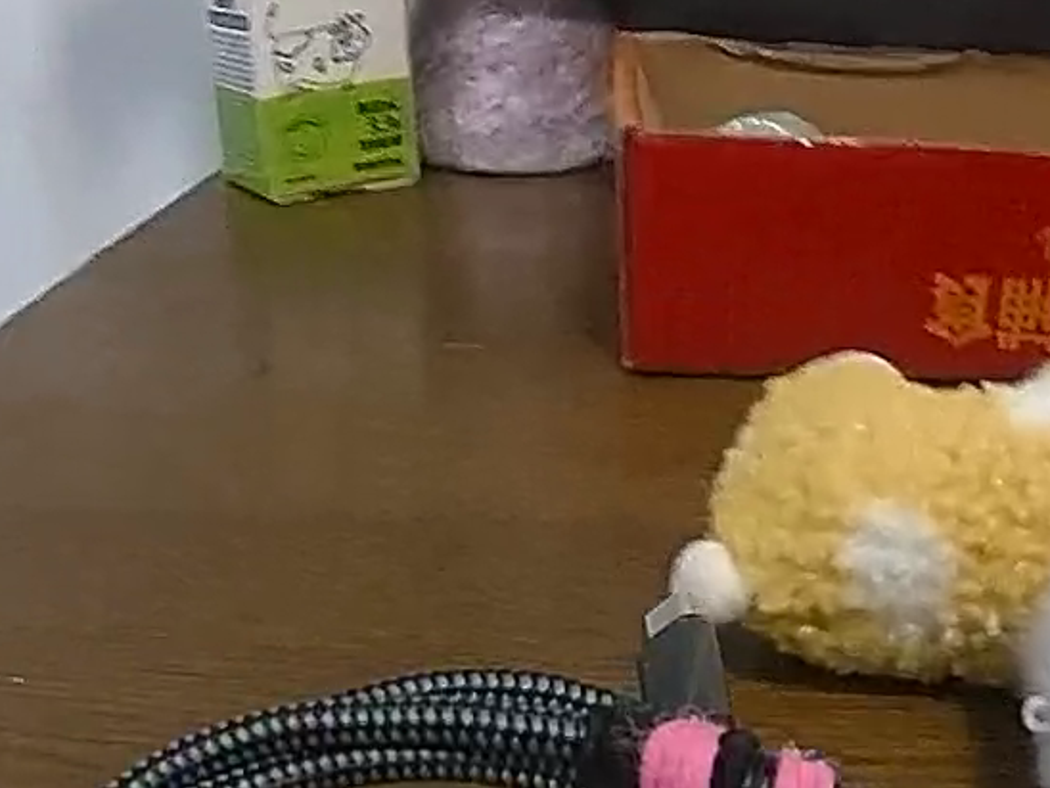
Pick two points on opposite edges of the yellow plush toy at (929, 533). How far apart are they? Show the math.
Physical size ≈ 5.3 cm
Edge pixels: (929, 388), (929, 679)
Apparent size = 679 − 388 = 291 px
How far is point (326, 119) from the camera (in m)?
0.612
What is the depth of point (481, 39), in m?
0.625
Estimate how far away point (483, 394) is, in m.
0.407
